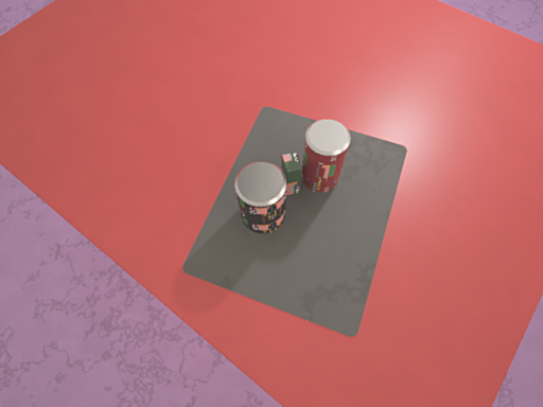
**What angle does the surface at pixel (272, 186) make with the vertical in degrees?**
90 deg

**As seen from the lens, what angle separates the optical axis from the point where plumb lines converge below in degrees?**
26 deg

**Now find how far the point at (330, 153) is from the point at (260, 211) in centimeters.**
13.1 centimetres

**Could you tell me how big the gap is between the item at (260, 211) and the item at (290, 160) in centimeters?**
1.5 centimetres

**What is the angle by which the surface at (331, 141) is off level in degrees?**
0 deg

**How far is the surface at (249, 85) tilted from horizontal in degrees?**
0 deg

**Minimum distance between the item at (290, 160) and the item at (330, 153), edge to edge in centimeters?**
1.1 centimetres

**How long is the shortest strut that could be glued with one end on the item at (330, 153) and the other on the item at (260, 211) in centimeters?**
5.2 centimetres

